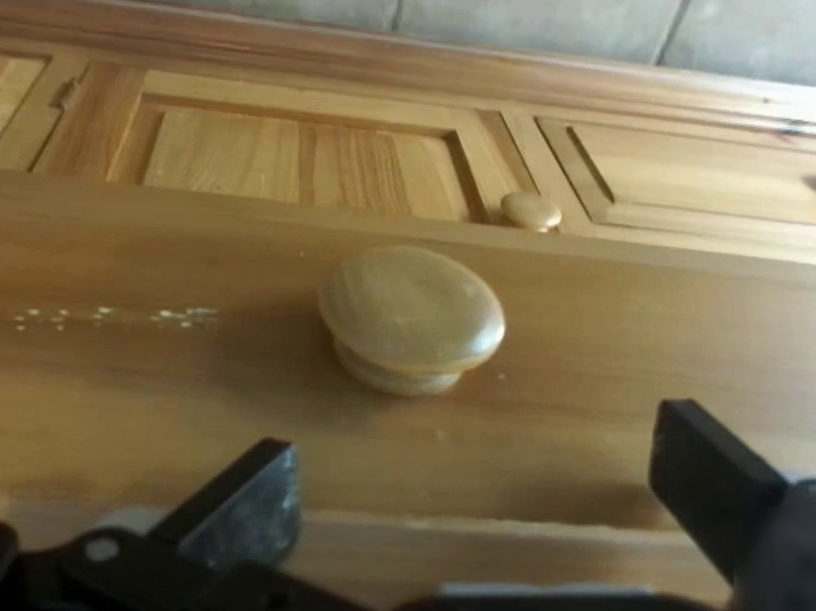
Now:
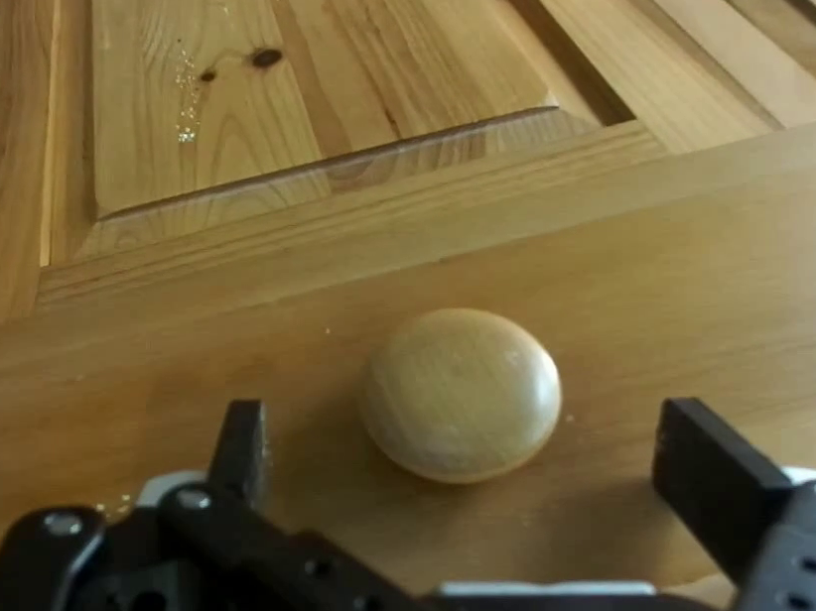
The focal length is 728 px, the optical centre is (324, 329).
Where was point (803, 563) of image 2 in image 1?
on the gripper
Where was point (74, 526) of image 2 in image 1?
on the gripper
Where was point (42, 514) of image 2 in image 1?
on the gripper
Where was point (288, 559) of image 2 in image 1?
on the gripper
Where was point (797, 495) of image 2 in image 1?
on the gripper
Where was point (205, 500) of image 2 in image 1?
on the gripper
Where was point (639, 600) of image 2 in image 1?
on the gripper
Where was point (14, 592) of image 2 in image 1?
on the gripper
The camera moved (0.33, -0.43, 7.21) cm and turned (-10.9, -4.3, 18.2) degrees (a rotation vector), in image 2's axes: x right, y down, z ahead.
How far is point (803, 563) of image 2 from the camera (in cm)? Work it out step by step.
Match in image 1: it moves with the camera, so can't triangulate
Estimated depth ≈ 9.2 cm
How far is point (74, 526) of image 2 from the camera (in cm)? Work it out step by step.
Match in image 1: it moves with the camera, so can't triangulate
Estimated depth ≈ 10.7 cm
